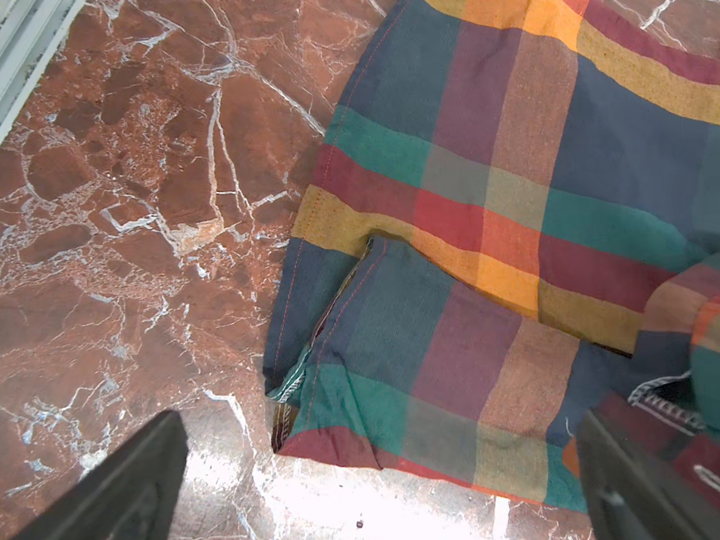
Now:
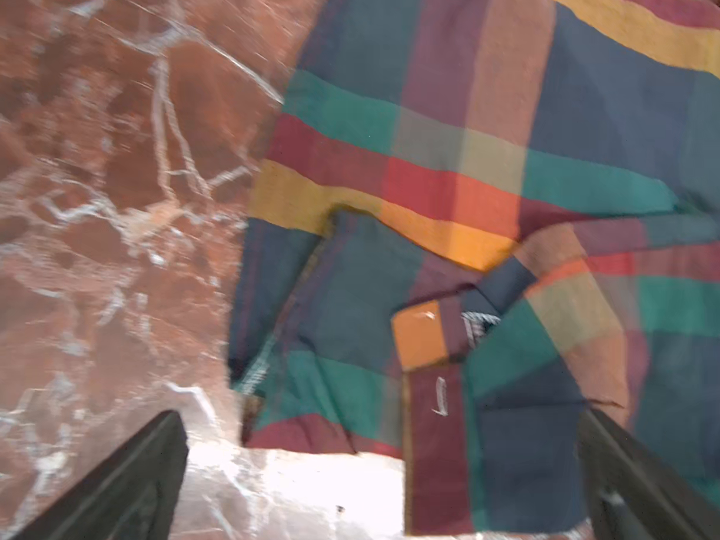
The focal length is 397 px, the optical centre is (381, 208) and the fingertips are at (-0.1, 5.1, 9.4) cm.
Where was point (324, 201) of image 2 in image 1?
[361, 226]
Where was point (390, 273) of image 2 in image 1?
[420, 297]
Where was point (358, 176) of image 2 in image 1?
[392, 205]
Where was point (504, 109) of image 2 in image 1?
[528, 150]
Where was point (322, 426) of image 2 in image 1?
[350, 438]
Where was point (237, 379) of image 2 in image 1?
[276, 387]
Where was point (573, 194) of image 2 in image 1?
[591, 233]
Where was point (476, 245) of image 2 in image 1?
[501, 276]
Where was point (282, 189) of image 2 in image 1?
[323, 213]
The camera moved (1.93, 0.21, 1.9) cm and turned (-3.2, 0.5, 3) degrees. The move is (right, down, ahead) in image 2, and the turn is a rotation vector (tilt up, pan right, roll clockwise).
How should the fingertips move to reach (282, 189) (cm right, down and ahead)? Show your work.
In image 1: (323, 213)
Lens distortion: small
With the camera's turn undone = (323, 213) rotated by (3.2, -0.5, -3) degrees = (319, 194)
Parallax in x = 319 − 282 = 37 px
Pixels from centre = 319 − 381 = -62 px
Depth = (focal length × move right − pixels from centre × move ahead) ÷ parallax = (397 × 1.93 − (-62) × 1.9) ÷ 37 = (766.21 − (-117.8)) ÷ 37 = 884.01 ÷ 37 = 23.9 cm
Right of the camera = (x − centre x) × depth ÷ focal length = (282 − 381) × 23.9 ÷ 397 = -6.0 cm
Down from the camera = (y − centre y) × depth ÷ focal length = (189 − 208) × 23.9 ÷ 397 = -1.1 cm
Offset = (right, down, depth) − fingertips = (-6.0, -1.1, 23.9) − (-0.1, 5.1, 9.4) = (-5.9, -6.2, 14.5) cm
Between the fingers? no
